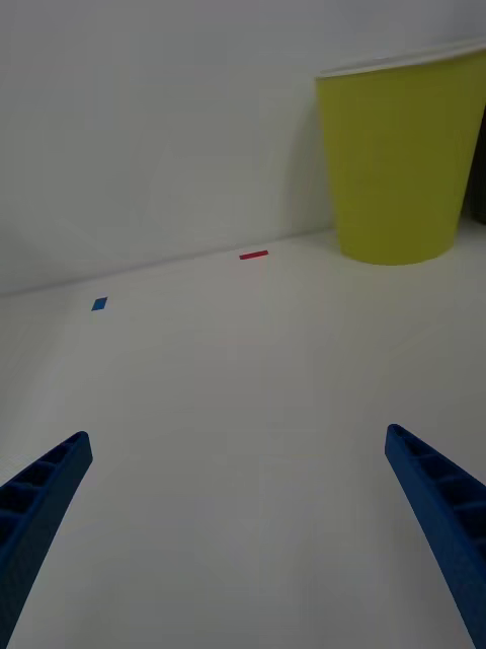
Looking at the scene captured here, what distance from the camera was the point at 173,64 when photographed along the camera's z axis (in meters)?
0.529

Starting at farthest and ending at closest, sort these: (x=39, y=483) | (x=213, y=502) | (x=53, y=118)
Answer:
(x=53, y=118)
(x=213, y=502)
(x=39, y=483)

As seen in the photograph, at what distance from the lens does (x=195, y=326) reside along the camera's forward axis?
1.626ft

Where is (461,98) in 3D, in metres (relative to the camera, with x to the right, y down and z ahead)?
(0.235, -0.243, 0.421)

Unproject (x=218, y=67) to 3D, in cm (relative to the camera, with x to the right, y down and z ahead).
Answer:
(-3.2, -35.2, 53.7)

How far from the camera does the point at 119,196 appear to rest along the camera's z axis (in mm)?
609

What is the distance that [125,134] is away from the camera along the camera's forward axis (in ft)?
1.853

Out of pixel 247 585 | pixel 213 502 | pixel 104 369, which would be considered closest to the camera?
pixel 247 585

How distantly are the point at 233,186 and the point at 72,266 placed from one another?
29.9 cm

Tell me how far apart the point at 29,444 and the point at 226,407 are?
0.611 ft

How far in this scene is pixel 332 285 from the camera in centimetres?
51.9

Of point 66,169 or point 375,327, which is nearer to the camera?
point 375,327

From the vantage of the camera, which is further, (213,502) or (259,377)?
(259,377)

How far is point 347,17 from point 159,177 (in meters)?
0.332

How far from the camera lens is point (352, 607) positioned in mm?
216

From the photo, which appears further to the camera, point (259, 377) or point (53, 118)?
point (53, 118)

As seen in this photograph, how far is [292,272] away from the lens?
57.4cm

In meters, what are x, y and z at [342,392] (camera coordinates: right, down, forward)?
(0.090, 0.059, 0.354)

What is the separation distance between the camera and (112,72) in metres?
0.527

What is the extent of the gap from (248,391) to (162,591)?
180mm

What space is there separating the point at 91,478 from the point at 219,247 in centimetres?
44.9

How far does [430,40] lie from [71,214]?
0.578 metres

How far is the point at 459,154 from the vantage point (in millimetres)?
458
